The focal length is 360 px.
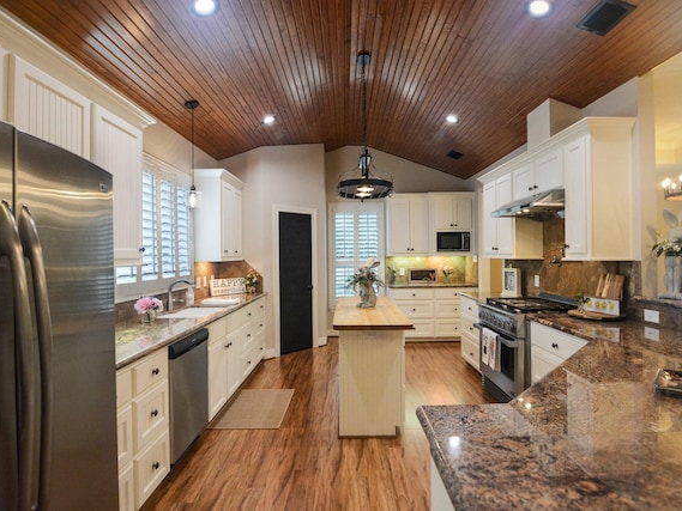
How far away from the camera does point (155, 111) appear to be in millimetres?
3487

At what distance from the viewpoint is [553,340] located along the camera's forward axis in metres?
2.64

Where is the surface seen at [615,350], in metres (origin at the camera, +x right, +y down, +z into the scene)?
(1.50, 0.52, 1.87)

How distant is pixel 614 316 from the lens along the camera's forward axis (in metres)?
2.68

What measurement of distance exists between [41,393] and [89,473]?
505 millimetres

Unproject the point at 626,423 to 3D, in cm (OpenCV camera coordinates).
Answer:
(84, 49, 100)

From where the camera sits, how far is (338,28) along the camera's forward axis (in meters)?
3.01

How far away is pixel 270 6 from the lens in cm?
252

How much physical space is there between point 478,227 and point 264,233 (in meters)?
3.57

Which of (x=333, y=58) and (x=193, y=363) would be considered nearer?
(x=193, y=363)

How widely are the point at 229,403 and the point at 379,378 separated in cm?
169

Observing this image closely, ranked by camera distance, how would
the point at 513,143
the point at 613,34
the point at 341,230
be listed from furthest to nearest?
the point at 341,230 > the point at 513,143 > the point at 613,34

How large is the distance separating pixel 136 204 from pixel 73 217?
1277 mm

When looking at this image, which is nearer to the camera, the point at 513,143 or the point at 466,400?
the point at 466,400

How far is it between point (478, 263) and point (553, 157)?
3044 millimetres

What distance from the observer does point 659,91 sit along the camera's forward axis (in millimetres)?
3020

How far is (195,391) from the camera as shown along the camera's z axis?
2.78 meters

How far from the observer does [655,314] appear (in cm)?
248

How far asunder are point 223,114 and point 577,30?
3.33 meters

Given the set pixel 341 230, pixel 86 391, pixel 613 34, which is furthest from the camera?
pixel 341 230

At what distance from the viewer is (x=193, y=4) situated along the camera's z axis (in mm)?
2284

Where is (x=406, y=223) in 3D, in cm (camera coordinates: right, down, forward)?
(117, -57, 624)
